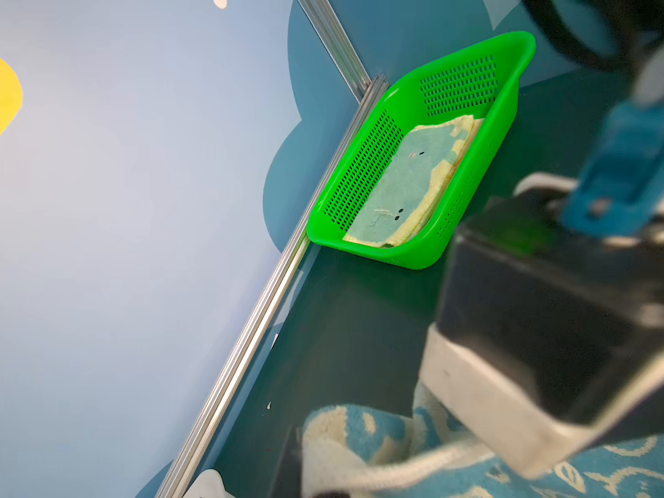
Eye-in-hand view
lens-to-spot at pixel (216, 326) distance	18.8 inches
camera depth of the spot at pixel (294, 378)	18.4 inches
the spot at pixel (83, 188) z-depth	13.3 inches
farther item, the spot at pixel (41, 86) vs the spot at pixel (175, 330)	the spot at pixel (175, 330)
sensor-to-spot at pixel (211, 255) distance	18.3 inches
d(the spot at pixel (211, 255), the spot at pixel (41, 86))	11.1 inches
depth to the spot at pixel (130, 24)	14.6 inches
